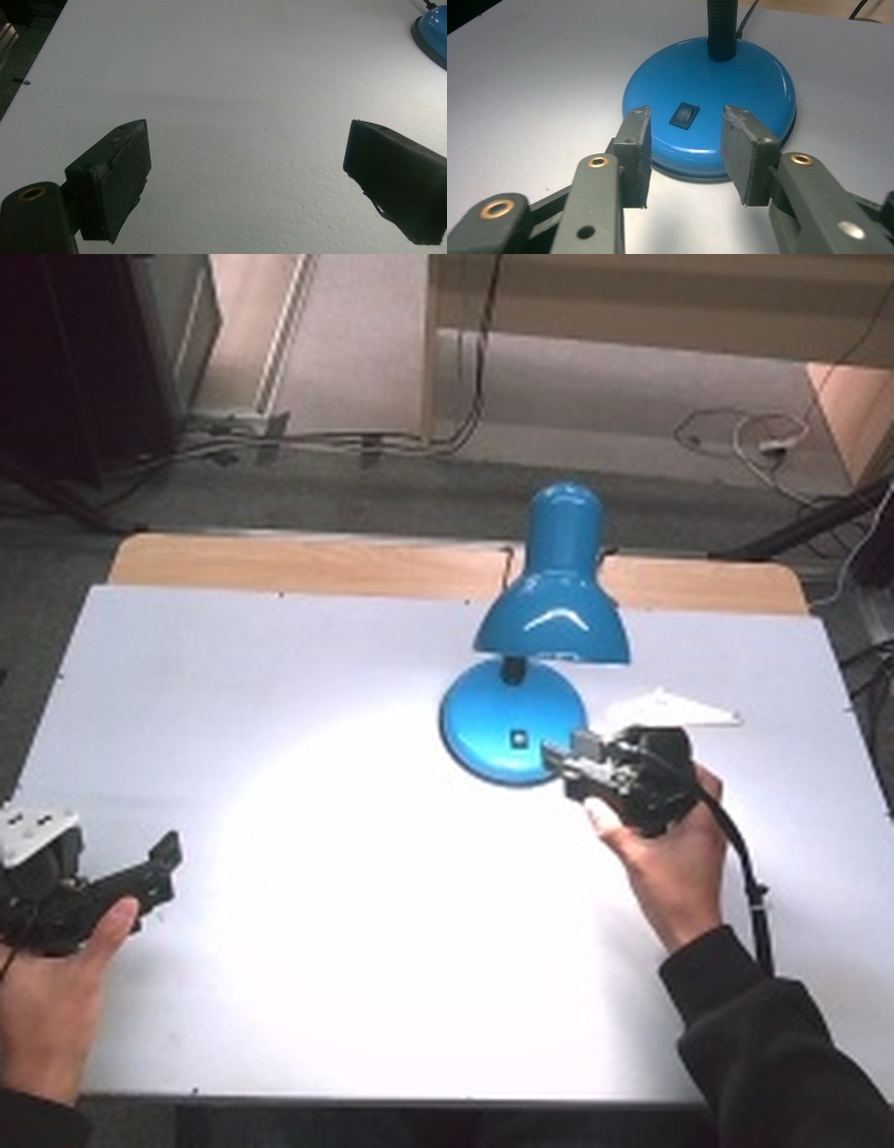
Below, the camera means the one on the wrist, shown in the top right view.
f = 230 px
width (the rocker switch @ (684,114)) ... 0.016 m.
the rocker switch @ (684,114) depth (from camera) ... 0.168 m.
